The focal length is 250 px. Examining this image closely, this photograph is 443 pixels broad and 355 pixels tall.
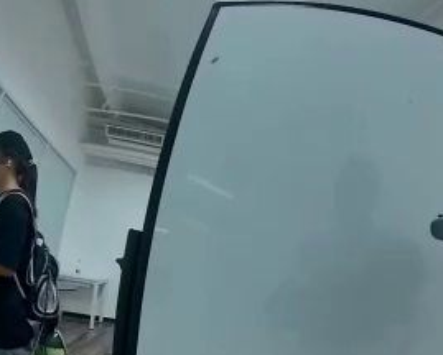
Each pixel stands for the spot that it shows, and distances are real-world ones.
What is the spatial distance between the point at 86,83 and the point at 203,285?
4.025m

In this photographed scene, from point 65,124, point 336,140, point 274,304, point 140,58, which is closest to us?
point 274,304

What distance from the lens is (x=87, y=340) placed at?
2.612 m

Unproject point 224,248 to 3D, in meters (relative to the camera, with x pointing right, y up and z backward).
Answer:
(0.004, -0.104, -0.355)

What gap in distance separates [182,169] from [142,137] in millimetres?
3992

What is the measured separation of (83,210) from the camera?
13.849 feet

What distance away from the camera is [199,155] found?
0.430 metres

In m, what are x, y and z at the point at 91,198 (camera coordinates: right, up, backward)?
(-2.313, -0.262, -4.326)

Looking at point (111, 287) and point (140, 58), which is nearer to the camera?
point (140, 58)

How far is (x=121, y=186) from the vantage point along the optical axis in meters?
4.424

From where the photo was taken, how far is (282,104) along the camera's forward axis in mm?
438

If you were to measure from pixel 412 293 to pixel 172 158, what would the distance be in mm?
439

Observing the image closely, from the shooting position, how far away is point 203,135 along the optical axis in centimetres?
44.5

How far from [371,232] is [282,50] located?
388 millimetres

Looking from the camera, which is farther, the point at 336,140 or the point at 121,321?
the point at 336,140

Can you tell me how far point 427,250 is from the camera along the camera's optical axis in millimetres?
286

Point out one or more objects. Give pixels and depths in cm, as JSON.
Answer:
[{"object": "whiteboard", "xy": [336, 220], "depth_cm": 33.5}]

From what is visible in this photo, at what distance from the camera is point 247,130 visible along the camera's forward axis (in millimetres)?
429
